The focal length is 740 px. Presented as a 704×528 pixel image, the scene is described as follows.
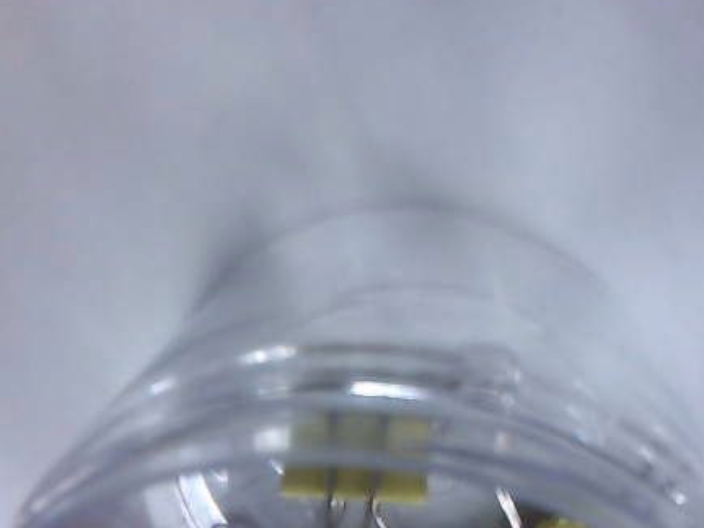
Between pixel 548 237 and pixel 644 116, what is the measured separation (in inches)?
0.94

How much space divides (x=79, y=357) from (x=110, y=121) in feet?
0.149

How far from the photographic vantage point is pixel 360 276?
0.420 feet

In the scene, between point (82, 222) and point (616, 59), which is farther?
point (82, 222)

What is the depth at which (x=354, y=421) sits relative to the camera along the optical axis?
135mm

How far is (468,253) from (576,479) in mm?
47

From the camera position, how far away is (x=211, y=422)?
0.462 ft

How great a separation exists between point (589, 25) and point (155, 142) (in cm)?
7.1

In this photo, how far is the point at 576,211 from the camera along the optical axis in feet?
0.386

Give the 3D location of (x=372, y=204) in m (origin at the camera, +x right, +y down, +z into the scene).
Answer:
(0.003, -0.010, 0.123)

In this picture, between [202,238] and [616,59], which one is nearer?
[616,59]

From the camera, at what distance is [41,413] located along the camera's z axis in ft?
0.491

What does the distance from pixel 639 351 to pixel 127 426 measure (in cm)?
9.6

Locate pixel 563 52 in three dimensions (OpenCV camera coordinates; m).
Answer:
(0.032, -0.032, 0.110)

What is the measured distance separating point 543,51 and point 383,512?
89 mm

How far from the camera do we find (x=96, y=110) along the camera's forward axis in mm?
127

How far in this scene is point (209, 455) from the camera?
14.3cm

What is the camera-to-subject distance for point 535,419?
130mm

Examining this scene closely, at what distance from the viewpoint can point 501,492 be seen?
5.34 inches

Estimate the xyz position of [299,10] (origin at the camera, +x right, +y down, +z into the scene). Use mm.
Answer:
(-8, -38, 115)

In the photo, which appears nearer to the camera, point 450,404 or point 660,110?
point 660,110
